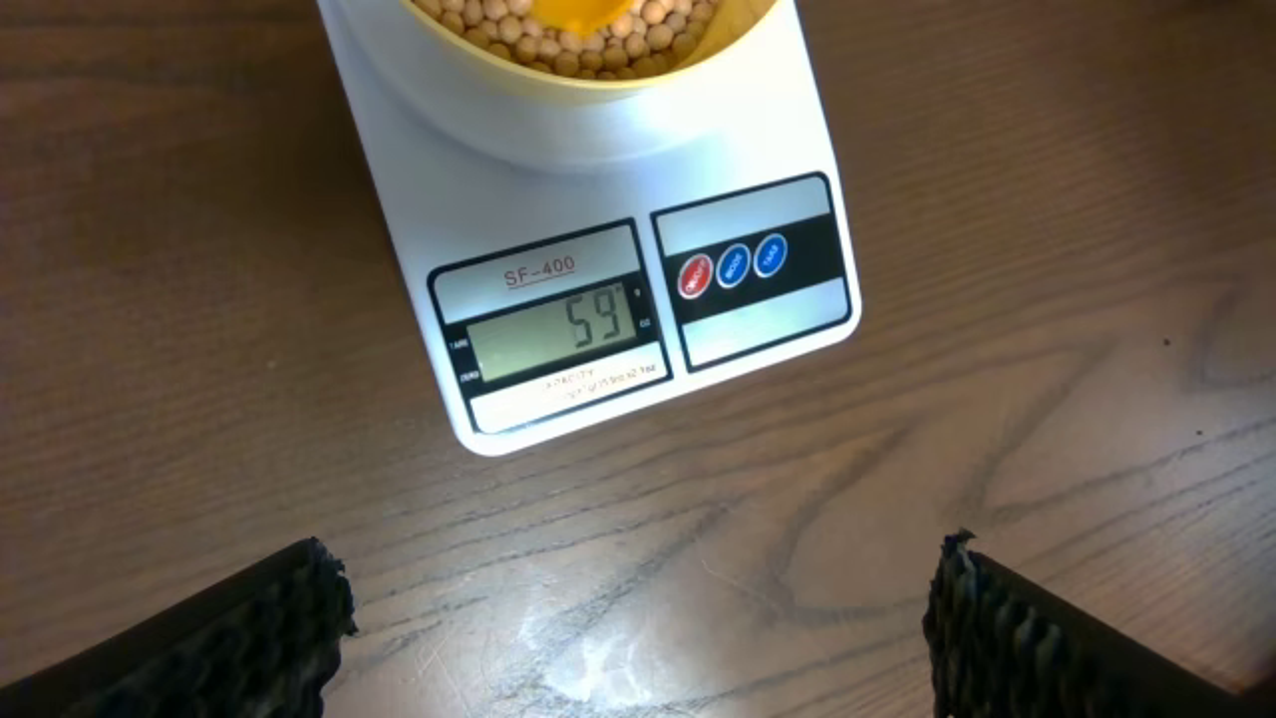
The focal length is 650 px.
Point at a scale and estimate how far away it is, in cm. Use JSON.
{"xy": [623, 236], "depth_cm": 20.9}
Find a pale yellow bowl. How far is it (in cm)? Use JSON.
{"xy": [489, 66], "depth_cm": 14.3}
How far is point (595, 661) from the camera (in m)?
0.231
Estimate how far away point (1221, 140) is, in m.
0.309
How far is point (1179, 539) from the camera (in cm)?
30.4
